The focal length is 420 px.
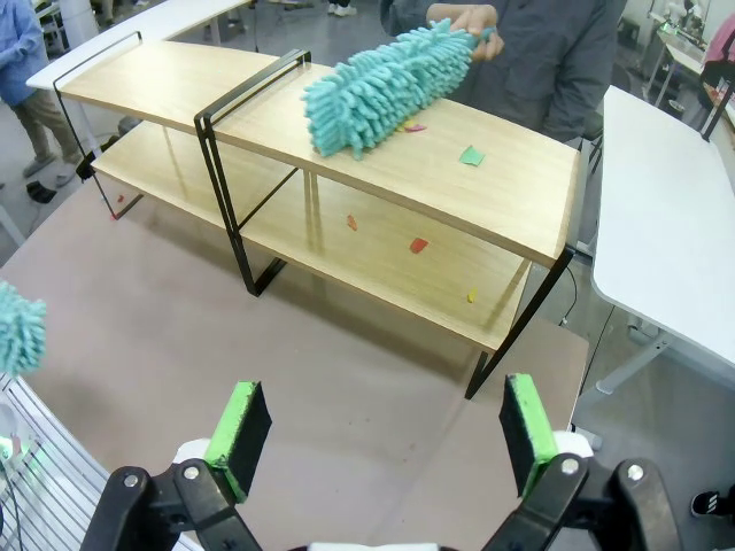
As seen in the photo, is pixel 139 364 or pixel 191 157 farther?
pixel 191 157

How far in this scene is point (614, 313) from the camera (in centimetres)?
160.6

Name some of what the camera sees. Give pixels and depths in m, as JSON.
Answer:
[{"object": "green scrap", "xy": [471, 156], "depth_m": 0.419}]

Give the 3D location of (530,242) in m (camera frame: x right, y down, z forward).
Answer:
(0.146, -0.037, 0.355)

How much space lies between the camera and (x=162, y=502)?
3.33 inches

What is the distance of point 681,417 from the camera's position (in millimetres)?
1332

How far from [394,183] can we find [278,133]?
0.15 metres

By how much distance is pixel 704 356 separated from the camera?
59.05 inches

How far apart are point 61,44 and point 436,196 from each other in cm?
435.1

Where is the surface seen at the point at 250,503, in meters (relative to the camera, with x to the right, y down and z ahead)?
(-0.165, 0.308, 0.512)

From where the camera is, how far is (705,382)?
1.42 metres

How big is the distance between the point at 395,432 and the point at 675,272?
2.497ft

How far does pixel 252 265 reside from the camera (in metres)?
0.75

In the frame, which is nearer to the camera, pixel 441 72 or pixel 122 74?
pixel 441 72

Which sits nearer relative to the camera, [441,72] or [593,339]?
[441,72]

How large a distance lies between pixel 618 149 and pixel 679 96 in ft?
6.95

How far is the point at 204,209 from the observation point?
607 millimetres

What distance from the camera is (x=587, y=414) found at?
1353 millimetres
